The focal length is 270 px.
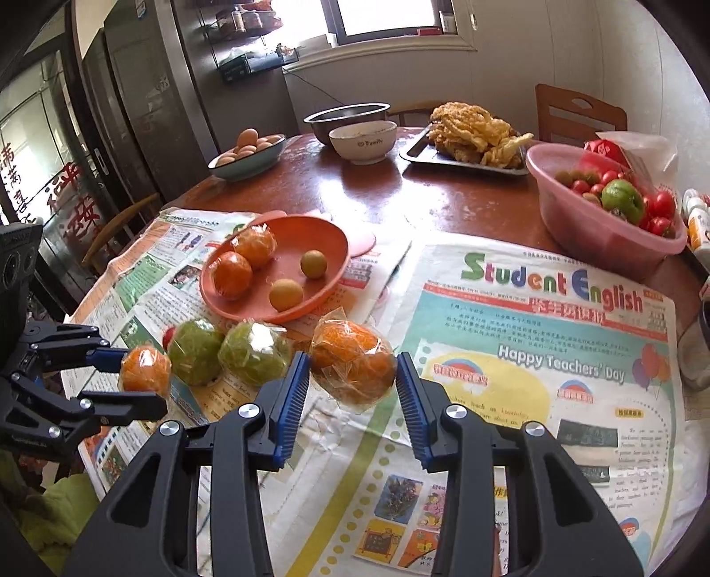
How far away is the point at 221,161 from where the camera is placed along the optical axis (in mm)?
491

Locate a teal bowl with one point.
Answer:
(248, 162)

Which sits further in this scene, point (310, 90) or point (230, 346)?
point (310, 90)

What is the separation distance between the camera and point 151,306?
0.865 feet

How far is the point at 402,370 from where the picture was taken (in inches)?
4.23

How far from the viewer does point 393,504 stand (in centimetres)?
11.2

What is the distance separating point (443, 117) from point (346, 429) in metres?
0.45

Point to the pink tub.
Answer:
[594,226]

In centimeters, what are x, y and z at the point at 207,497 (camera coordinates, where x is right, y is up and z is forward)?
(-9.4, -13.3, 12.0)

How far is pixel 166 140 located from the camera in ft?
2.54

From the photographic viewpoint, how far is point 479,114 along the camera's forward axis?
33.5 centimetres

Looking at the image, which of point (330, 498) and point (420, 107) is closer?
point (330, 498)

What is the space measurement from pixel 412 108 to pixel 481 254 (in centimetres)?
113.9

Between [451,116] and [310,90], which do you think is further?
[310,90]

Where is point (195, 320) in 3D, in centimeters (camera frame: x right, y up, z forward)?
(-11.9, -2.1, 18.2)

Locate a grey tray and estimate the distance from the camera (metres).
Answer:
(461, 162), 0.357 metres

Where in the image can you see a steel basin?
(346, 115)

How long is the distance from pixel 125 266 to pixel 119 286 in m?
0.08

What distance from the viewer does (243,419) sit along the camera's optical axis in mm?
73

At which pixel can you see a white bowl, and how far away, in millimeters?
[364,142], 367 millimeters

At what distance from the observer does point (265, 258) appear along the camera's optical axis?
25.1cm

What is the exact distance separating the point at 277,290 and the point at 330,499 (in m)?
0.15
